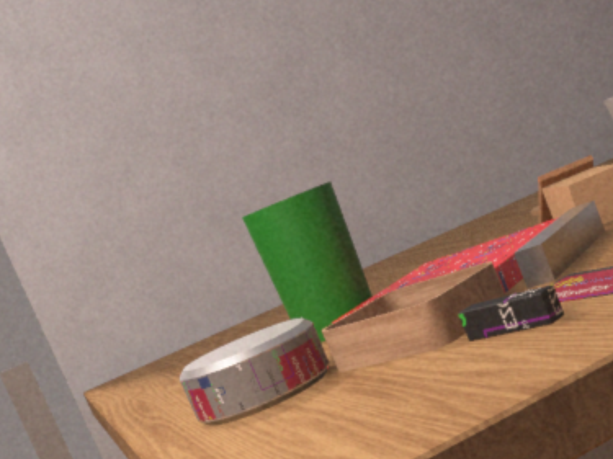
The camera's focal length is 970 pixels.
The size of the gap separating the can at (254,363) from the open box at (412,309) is 5 millimeters.
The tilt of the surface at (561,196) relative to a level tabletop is 89°.
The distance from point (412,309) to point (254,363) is 95 millimeters.
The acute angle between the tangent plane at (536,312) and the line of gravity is 0°.
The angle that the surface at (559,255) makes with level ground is 90°.
